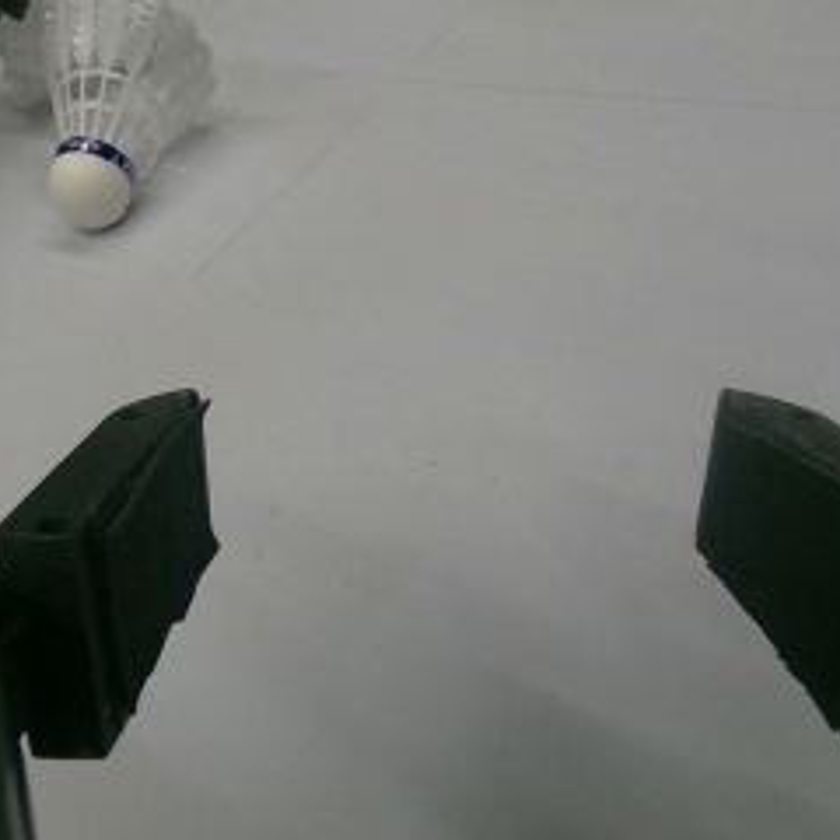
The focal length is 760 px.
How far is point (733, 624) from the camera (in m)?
0.131
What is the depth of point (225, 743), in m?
0.129
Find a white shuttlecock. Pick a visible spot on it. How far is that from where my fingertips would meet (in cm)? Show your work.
Where the fingertips would meet: at (454, 464), depth ≈ 11.2 cm
White shuttlecock: at (131, 78), depth ≈ 25.1 cm
Ahead = object depth - fingertip depth = 25.1 - 11.2 = 13.9 cm
Right of the fingertips ≈ -9.6 cm
Down from the fingertips ≈ -11.9 cm
Straight-line distance = √(ahead² + right² + down²) = √(13.9² + (-9.6)² + (-11.9)²) = 20.7 cm
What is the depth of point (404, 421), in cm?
17.5
